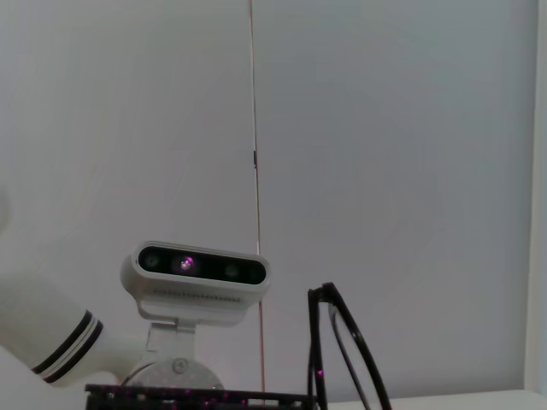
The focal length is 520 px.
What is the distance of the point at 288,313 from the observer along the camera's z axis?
762 millimetres

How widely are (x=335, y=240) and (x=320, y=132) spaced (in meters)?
0.157

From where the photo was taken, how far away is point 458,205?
0.761m

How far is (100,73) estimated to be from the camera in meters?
0.702

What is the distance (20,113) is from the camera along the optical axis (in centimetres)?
69.9

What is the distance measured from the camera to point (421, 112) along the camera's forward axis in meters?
0.741

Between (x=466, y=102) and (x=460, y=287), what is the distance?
0.893 feet

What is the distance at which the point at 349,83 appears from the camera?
2.393 ft

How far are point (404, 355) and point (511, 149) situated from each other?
342 millimetres

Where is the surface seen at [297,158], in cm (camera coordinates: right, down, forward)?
(2.7, -6.8, 73.5)

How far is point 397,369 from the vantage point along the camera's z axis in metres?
0.785

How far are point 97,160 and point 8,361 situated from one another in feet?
1.000

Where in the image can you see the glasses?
(366,351)

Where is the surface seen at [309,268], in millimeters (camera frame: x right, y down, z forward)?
(45, 92, 756)

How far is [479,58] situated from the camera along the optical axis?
73.8 cm
